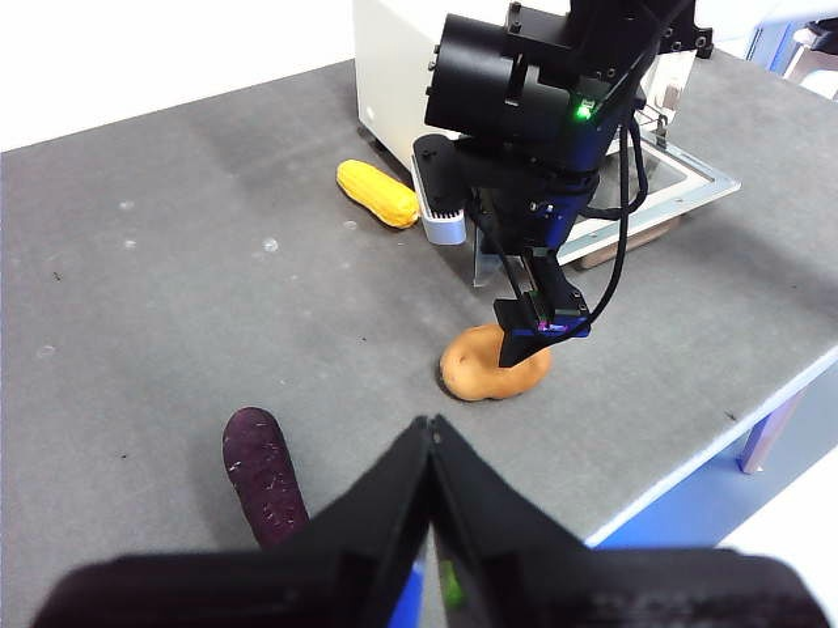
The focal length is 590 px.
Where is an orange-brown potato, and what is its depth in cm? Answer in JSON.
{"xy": [473, 376], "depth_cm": 48.7}
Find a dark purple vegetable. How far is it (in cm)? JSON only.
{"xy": [257, 461], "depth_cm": 42.6}
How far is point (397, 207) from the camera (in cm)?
63.9
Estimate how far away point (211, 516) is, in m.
0.439
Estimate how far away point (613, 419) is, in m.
0.503
